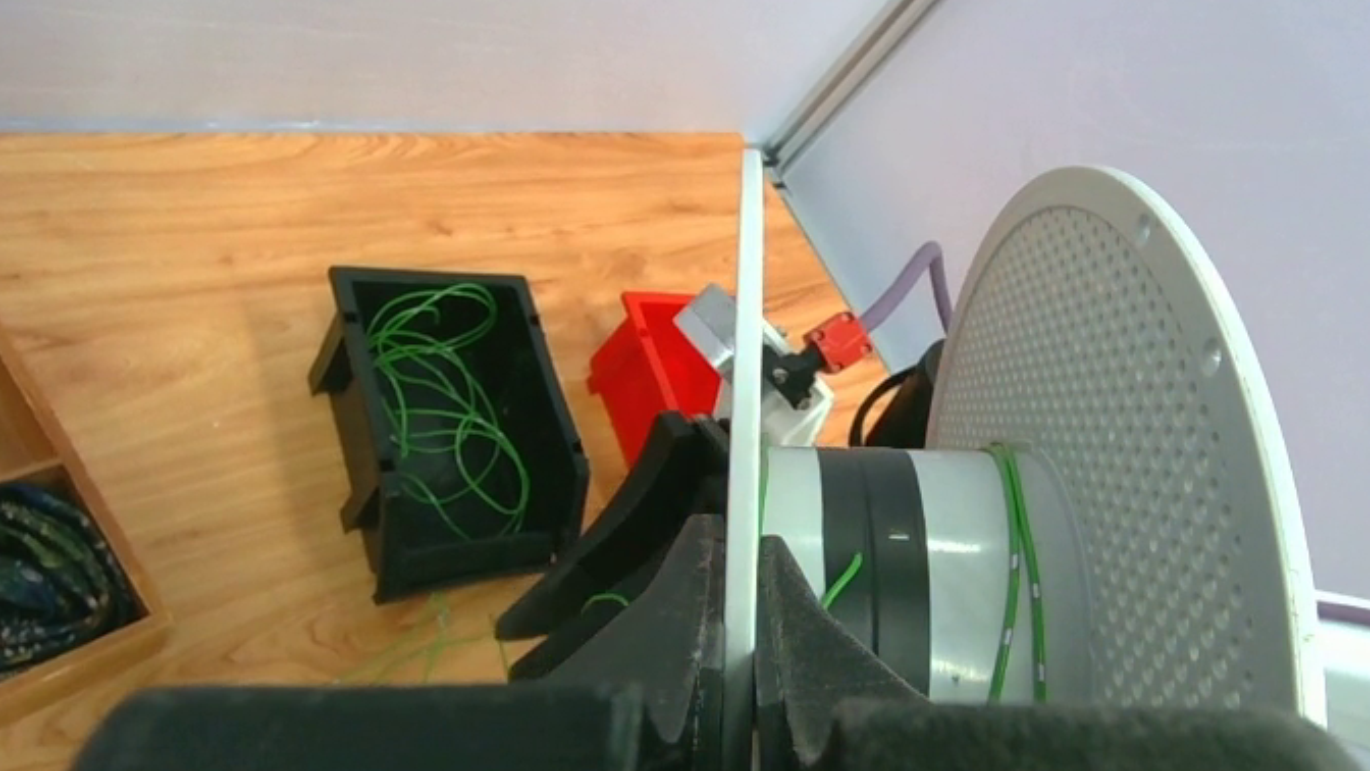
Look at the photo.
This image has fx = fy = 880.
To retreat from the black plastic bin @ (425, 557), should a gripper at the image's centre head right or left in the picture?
right

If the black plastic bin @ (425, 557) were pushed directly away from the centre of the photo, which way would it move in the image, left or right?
left

